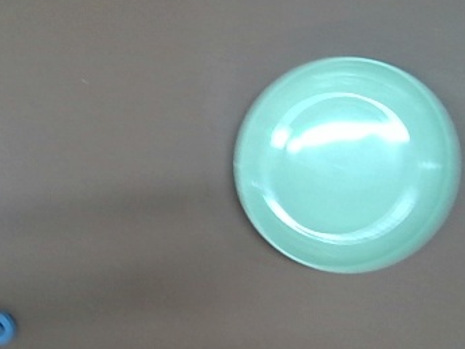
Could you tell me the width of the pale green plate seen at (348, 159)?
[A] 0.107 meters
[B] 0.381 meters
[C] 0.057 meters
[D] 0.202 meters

D

